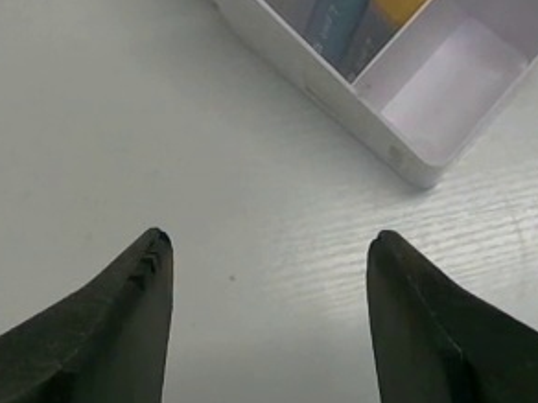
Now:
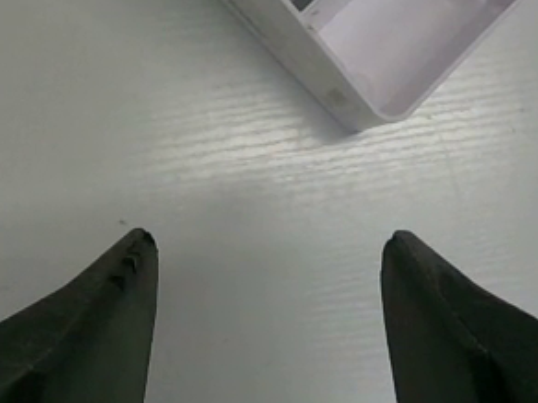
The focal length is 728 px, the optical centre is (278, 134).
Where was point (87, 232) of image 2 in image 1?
[204, 288]
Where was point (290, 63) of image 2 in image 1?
[360, 134]
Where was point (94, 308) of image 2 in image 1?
on the gripper
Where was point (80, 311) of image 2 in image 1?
on the gripper
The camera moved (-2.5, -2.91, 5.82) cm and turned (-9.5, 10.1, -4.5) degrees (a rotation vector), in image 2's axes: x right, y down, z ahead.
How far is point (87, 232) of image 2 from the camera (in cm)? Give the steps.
Match in image 1: (204, 288)
Lens distortion: small
Corrected for the turn = (204, 288) rotated by (9.5, -10.1, 4.5) degrees = (66, 157)
Shift in y = 157 - 232 = -75 px
Pixels from centre = 157 - 134 = 23 px
Depth = (focal length · move down - pixels from centre · move ahead) / shift = (728 · (-2.91) - 23 · 5.82) / (-75) = (-2118.48 - 133.86) / (-75) = -2252.34 / (-75) = 30.0 cm
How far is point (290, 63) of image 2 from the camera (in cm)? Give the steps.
Match in image 1: (360, 134)
Lens distortion: small
Corrected for the turn = (360, 134) rotated by (9.5, -10.1, 4.5) degrees = (236, 14)
Shift in x = 236 - 290 = -54 px
Pixels from centre = 236 - 278 = -42 px
Depth = (focal length · move right - pixels from centre · move ahead) / shift = (728 · (-2.5) - (-42) · 5.82) / (-54) = (-1820 - (-244.44)) / (-54) = -1575.56 / (-54) = 29.2 cm
